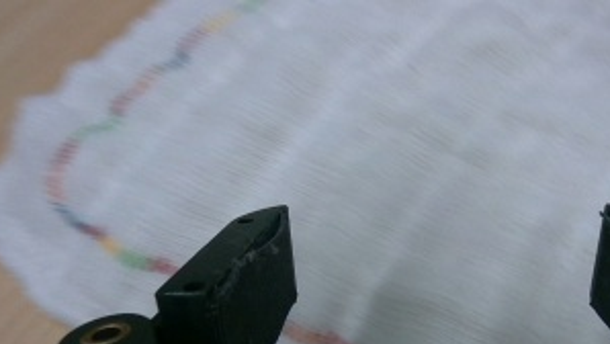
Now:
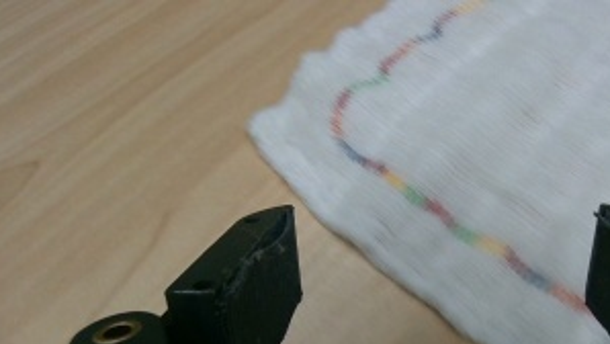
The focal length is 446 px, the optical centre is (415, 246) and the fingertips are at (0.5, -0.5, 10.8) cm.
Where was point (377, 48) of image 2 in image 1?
[113, 83]
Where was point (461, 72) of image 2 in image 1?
[198, 104]
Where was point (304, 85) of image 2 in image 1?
[24, 139]
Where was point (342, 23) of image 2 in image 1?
[73, 56]
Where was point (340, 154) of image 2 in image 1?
[58, 222]
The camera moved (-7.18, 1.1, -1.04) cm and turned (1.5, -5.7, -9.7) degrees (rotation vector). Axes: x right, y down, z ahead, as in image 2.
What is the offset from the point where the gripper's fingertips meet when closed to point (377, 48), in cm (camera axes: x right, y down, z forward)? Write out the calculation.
In image 1: (113, 83)
Lens distortion: small
With the camera's turn undone = (113, 83) rotated by (-1.5, 5.7, 9.7) degrees = (204, 63)
Shift in x = 204 − 377 = -173 px
Pixels from centre = 204 − 415 = -211 px
Depth = (focal length × move right − pixels from centre × move ahead) ÷ shift = (446 × (-7.18) − (-211) × (-1.04)) ÷ (-173) = (-3202.28 − 219.44) ÷ (-173) = -3421.72 ÷ (-173) = 19.8 cm
Right of the camera = (x − centre x) × depth ÷ focal length = (377 − 415) × 19.8 ÷ 446 = -1.7 cm
Down from the camera = (y − centre y) × depth ÷ focal length = (48 − 246) × 19.8 ÷ 446 = -8.8 cm
Offset = (right, down, depth) − fingertips = (-1.7, -8.8, 19.8) − (0.5, -0.5, 10.8) = (-2.2, -8.3, 9.0) cm
Would closing now pinch that exact spot? no
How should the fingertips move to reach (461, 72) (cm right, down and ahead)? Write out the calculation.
In image 1: (198, 104)
Lens distortion: small
With the camera's turn undone = (198, 104) rotated by (-1.5, 5.7, 9.7) degrees = (276, 93)
Shift in x = 276 − 461 = -185 px
Pixels from centre = 276 − 415 = -139 px
Depth = (focal length × move right − pixels from centre × move ahead) ÷ shift = (446 × (-7.18) − (-139) × (-1.04)) ÷ (-185) = (-3202.28 − 144.56) ÷ (-185) = -3346.84 ÷ (-185) = 18.1 cm
Right of the camera = (x − centre x) × depth ÷ focal length = (461 − 415) × 18.1 ÷ 446 = 1.9 cm
Down from the camera = (y − centre y) × depth ÷ focal length = (72 − 246) × 18.1 ÷ 446 = -7.1 cm
Offset = (right, down, depth) − fingertips = (1.9, -7.1, 18.1) − (0.5, -0.5, 10.8) = (1.4, -6.6, 7.3) cm
Would closing now pinch that exact spot? no
